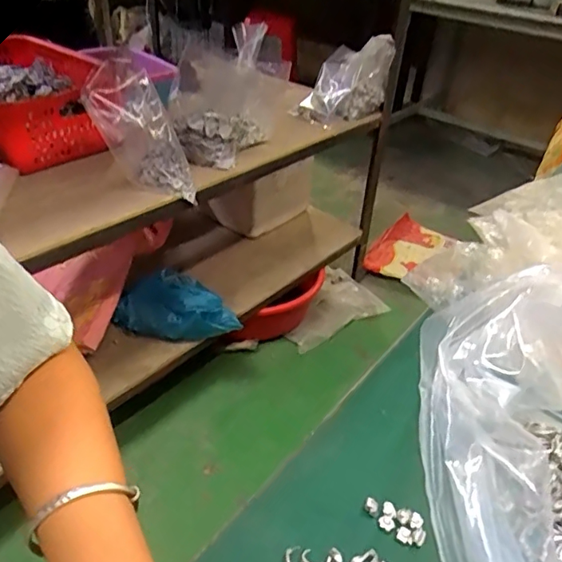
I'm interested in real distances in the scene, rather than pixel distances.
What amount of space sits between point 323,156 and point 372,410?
2.001 meters

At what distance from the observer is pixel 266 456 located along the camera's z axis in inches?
46.17

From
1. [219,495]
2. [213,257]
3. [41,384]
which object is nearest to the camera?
[41,384]

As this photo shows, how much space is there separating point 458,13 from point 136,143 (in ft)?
4.079

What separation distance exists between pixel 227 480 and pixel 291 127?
2.845 feet

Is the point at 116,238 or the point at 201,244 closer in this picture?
the point at 116,238

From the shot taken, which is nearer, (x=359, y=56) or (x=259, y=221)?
(x=359, y=56)

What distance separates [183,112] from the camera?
1.029 meters

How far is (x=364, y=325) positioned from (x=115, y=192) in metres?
0.890

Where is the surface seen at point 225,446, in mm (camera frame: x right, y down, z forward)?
(-128, 383, 1194)

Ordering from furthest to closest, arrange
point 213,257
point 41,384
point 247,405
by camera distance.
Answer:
1. point 213,257
2. point 247,405
3. point 41,384

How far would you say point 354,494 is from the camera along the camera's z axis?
0.350 m

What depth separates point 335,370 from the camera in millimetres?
1367

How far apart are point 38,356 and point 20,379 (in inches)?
0.66

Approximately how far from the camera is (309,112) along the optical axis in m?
1.337

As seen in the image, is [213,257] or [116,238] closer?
[116,238]

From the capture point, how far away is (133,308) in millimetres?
1192

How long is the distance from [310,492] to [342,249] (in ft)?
4.036

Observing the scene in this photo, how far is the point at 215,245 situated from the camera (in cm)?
155.4

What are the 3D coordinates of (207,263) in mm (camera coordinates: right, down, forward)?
(-212, -52, 1498)

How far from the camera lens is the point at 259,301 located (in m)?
1.456

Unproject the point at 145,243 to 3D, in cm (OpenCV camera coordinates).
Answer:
(-35.2, -9.9, 134.4)

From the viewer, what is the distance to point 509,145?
2.277 metres
